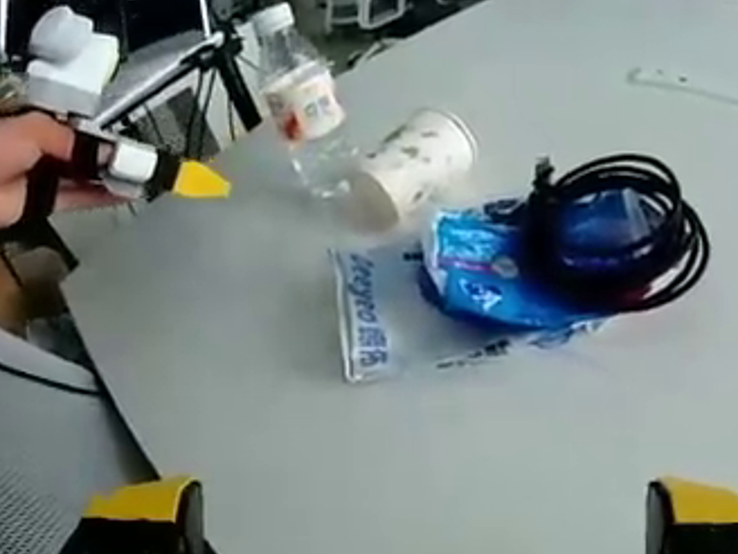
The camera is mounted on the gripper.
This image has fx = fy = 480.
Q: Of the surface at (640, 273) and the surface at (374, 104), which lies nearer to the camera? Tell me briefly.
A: It's the surface at (640, 273).
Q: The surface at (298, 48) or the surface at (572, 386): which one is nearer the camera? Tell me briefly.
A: That's the surface at (572, 386).
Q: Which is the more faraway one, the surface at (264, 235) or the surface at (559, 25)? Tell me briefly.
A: I think the surface at (559, 25).
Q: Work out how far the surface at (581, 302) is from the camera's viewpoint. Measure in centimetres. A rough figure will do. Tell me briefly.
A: I'd estimate 23 cm.
